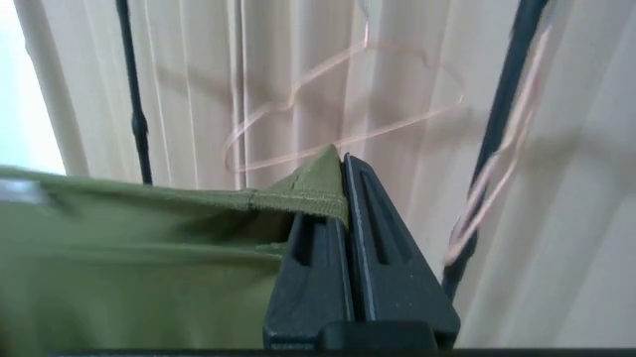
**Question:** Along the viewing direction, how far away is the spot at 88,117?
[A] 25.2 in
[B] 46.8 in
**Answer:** B

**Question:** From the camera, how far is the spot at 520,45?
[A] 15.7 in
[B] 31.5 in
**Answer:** A

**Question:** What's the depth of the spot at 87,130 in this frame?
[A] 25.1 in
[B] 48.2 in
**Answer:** B

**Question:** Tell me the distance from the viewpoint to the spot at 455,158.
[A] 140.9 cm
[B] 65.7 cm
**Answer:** B

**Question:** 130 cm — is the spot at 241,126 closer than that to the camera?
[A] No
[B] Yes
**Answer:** B

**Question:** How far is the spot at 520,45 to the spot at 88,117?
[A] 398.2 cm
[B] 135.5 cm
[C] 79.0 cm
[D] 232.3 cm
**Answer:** B

